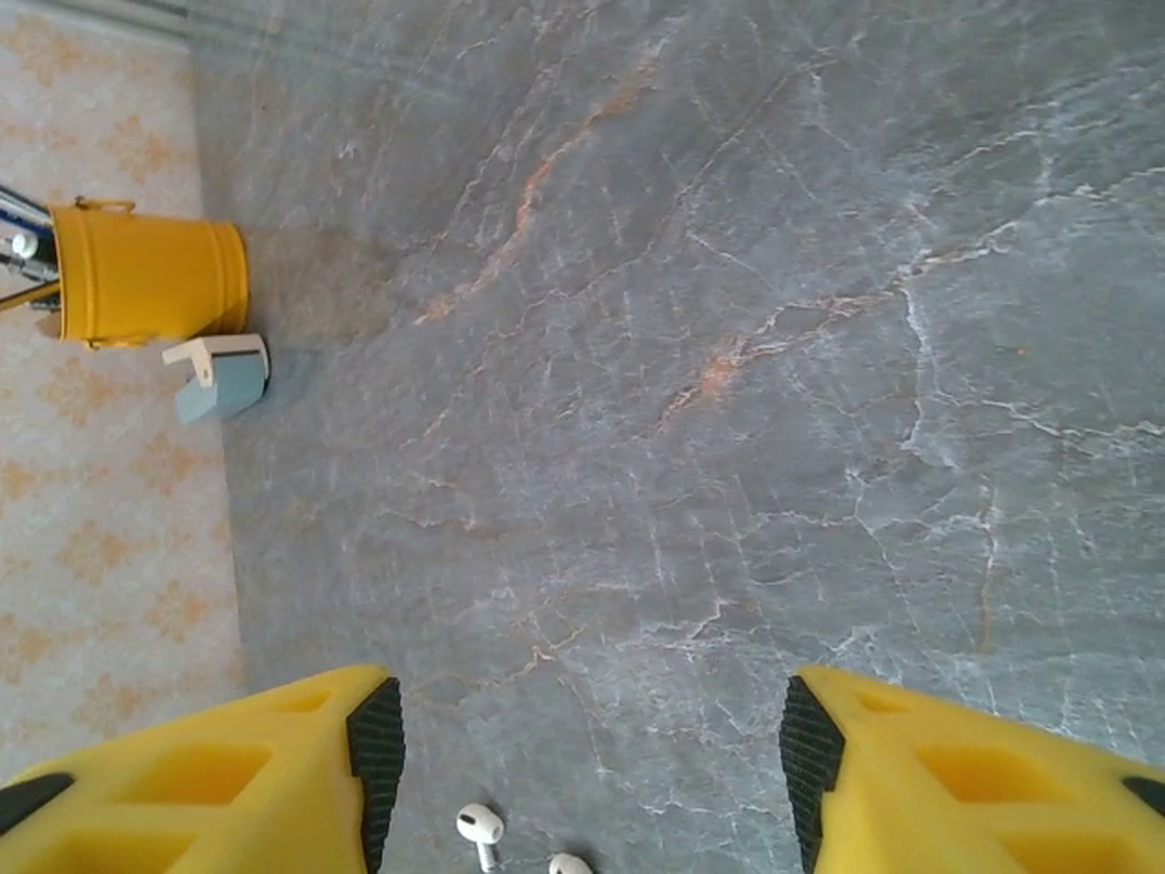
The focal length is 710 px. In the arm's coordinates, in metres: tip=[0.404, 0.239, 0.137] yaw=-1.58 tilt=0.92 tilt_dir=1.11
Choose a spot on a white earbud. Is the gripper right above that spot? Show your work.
White earbud: at (479, 823)
Going straight down, the gripper lands at: (963, 548)
Gap right in the picture: about -0.201 m
Gap up in the picture: about -0.170 m
Picture right, in the arm's axes = (cos(yaw), sin(yaw)) = (cos(-1.58), sin(-1.58)) = (-0.009, -1.000)
Picture up, in the arm's axes = (-sin(yaw), cos(yaw)) = (1.000, -0.009)
Move = gap right * picture right + gap up * picture up = -0.201 * (-0.009, -1.000) + (-0.170) * (1.000, -0.009) = (-0.168, 0.203) m
Goal = tip + move = (0.404, 0.239) + (-0.168, 0.203) = (0.236, 0.442) m
Length of the move = sqrt((-0.168)^2 + 0.203^2) = 0.264 m
Lined up (within 0.02 m)? 0.264 >= 0.02, so no
